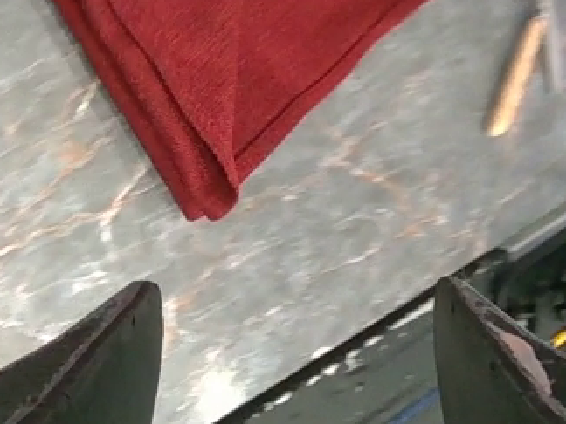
Q1. What's the distance to pixel <100, 246> from the camera position, in mm? Just the number.
A1. 278

Q2. What is the depth value of pixel <44, 255>, in mm? Just the number.
A2. 264

Q3. Looking at this photo, what's the depth of pixel <7, 234>, in mm? Just the number.
A3. 253

